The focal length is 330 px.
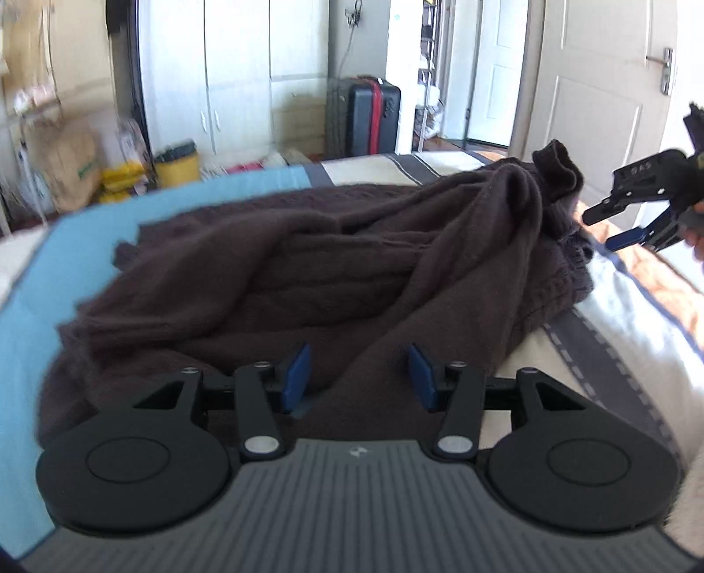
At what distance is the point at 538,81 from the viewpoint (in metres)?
1.390

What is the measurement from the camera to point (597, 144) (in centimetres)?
115.9

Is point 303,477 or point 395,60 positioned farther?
point 395,60

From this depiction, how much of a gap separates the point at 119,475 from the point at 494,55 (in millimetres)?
2876

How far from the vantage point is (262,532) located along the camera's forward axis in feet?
0.138

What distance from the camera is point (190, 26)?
1.093m

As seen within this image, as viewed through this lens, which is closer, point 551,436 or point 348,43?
point 551,436

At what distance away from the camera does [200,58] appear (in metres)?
1.245

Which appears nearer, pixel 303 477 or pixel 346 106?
pixel 303 477

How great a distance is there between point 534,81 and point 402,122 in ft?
3.368

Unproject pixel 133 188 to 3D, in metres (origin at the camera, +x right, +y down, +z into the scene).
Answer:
(-1.108, -0.490, 1.346)

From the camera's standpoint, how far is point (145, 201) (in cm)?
47.0

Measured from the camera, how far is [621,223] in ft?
3.481

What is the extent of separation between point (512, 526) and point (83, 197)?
1.664 metres

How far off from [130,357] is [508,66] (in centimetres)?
281.0

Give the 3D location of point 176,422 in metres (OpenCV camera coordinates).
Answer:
(-0.041, 0.032, 0.064)

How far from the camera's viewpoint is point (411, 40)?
109.6cm

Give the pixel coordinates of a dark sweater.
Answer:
[307,264]
